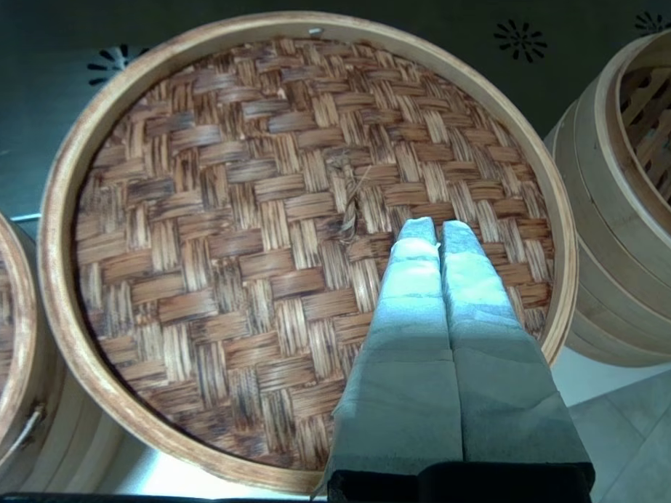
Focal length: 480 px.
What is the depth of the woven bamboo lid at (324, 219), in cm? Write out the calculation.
True span ≈ 26.5 cm
Edge pixels: (66, 357), (522, 115)
Apparent span = √((522 − 66)² + (357 − 115)²) = 516 px
Distance from the camera = focal length × true span / apparent span = 480 × 26.5 / 516 = 24.7 cm
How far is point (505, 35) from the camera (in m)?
0.619
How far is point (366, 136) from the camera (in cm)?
25.8
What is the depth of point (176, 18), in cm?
53.6
